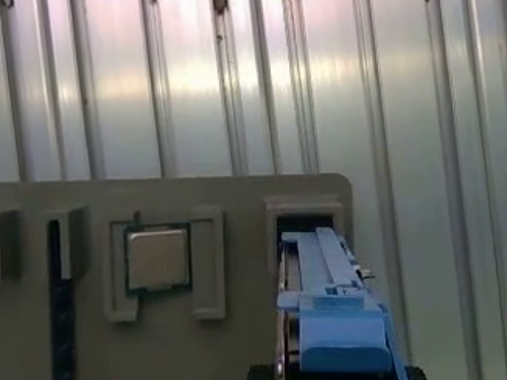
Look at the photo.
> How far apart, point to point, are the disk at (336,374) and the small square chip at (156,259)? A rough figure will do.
9 in
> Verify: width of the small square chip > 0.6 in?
Yes
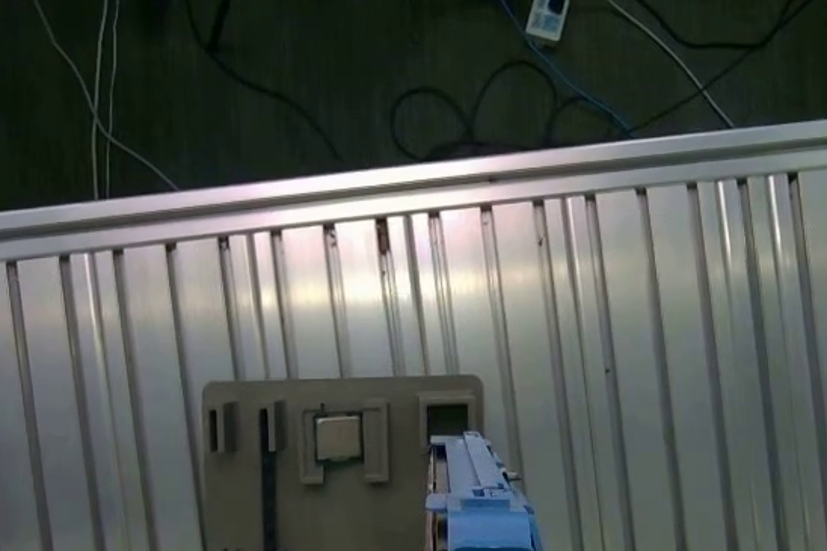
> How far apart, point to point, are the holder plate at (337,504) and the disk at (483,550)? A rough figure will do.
13 in
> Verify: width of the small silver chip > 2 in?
No
